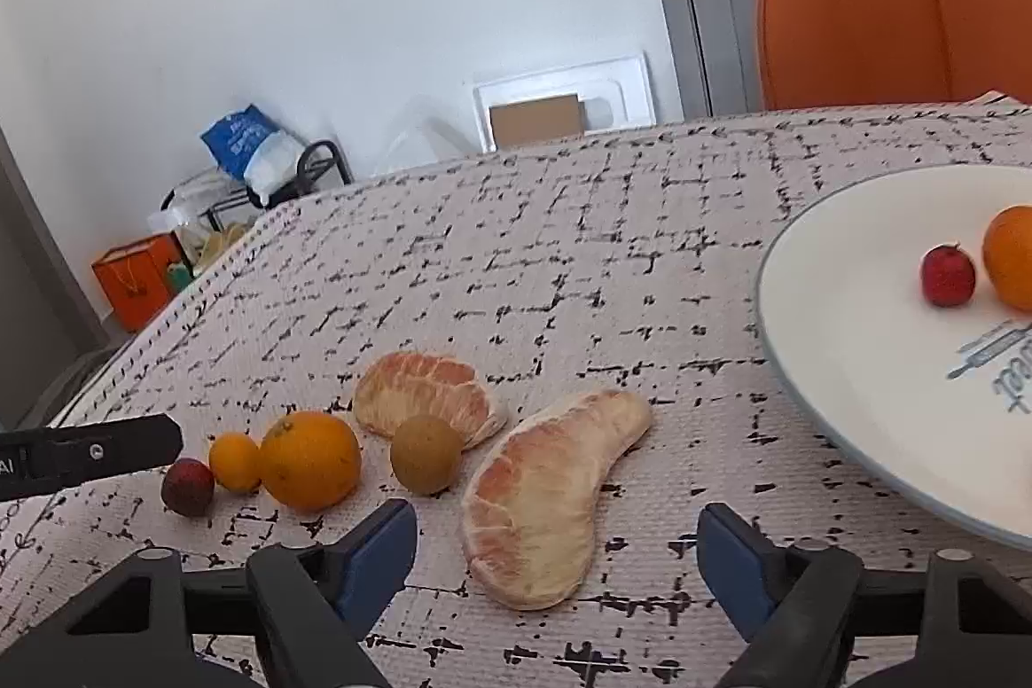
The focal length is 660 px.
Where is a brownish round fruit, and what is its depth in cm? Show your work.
Position in the image: (425, 442)
Endpoints: (420, 494), (431, 416)
Apparent span = √((431 − 420)² + (494 − 416)²) = 79 px
Real span ≈ 2.7 cm
Distance from the camera = focal length × real span ÷ apparent span = 660 × 2.7 ÷ 79 = 22.6 cm
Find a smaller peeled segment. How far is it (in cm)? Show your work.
Position in the image: (527, 506)
Endpoints: (484, 462), (594, 510)
Apparent span = √((594 − 484)² + (510 − 462)²) = 120 px
Real span ≈ 3.6 cm
Distance from the camera = focal length × real span ÷ apparent span = 660 × 3.6 ÷ 120 = 19.8 cm
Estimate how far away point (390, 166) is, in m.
1.629
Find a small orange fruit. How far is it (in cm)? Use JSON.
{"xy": [1030, 250], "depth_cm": 18.7}
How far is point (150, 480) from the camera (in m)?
0.267
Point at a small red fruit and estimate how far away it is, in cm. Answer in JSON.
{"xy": [946, 270], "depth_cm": 21.3}
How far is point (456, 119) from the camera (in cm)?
169.9
